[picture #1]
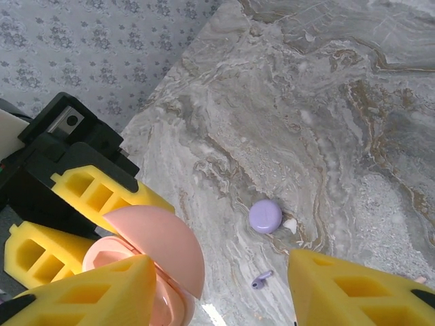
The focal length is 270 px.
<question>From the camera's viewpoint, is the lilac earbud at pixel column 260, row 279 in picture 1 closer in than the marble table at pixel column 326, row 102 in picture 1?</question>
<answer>yes</answer>
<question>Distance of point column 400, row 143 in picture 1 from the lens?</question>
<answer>0.342 metres</answer>
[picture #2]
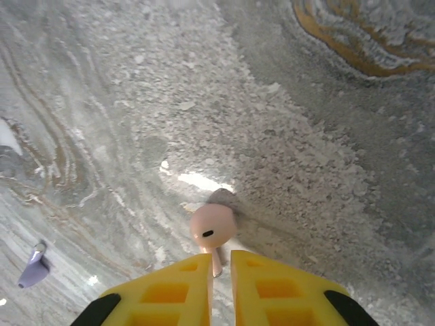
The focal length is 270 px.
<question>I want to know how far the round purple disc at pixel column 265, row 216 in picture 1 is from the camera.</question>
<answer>0.376 metres</answer>
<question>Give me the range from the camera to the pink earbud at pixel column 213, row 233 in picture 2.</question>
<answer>0.090 metres</answer>
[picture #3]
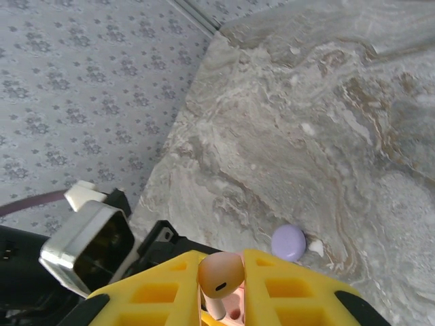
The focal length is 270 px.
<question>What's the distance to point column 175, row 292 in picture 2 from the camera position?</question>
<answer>0.071 metres</answer>
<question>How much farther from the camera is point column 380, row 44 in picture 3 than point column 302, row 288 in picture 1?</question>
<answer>0.294 metres</answer>
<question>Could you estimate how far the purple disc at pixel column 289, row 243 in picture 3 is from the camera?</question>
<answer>0.349 metres</answer>
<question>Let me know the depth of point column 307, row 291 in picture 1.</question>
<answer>0.076 metres</answer>
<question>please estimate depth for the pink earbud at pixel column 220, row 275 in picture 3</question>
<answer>0.081 metres</answer>
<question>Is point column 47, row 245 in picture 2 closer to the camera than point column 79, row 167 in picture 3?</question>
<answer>yes</answer>
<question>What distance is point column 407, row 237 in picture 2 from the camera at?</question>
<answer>0.074 metres</answer>
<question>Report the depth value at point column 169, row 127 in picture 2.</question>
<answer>0.095 metres</answer>
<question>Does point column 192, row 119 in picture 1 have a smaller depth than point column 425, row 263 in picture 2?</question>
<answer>no</answer>
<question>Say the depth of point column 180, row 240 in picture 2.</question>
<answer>0.113 metres</answer>
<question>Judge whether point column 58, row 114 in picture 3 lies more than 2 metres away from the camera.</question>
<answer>no</answer>
